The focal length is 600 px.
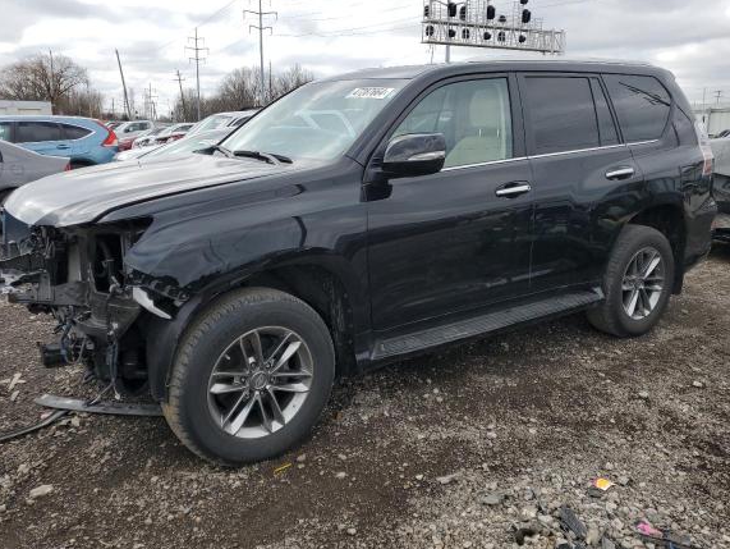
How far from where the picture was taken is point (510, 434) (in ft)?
10.5

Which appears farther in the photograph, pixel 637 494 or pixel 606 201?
pixel 606 201

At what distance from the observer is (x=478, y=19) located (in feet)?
115

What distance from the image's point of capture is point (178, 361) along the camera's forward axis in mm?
2599

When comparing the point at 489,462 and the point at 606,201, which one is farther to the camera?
the point at 606,201

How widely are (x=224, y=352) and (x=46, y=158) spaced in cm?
766

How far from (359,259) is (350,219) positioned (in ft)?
0.67

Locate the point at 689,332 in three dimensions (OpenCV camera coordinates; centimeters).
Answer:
(253, 45, 469)

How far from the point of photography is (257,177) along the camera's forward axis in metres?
2.86

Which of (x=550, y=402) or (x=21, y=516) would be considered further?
(x=550, y=402)

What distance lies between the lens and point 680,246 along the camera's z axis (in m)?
4.55

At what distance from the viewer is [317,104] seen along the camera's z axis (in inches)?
149

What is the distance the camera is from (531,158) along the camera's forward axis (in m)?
3.63

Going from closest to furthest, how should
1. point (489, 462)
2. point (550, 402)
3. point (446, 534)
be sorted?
point (446, 534), point (489, 462), point (550, 402)

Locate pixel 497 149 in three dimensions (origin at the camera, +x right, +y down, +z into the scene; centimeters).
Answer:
(79, -75, 355)

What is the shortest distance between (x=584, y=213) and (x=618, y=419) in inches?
50.7

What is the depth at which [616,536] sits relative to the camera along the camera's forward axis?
2414 mm

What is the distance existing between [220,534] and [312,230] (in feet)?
4.44

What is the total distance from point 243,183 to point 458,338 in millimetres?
1468

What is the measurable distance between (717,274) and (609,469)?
14.7ft

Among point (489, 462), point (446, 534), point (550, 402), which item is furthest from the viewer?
point (550, 402)

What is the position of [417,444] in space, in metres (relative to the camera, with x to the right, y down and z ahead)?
(0.27, 0.87, 3.09)

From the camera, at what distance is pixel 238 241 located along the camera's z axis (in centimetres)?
262
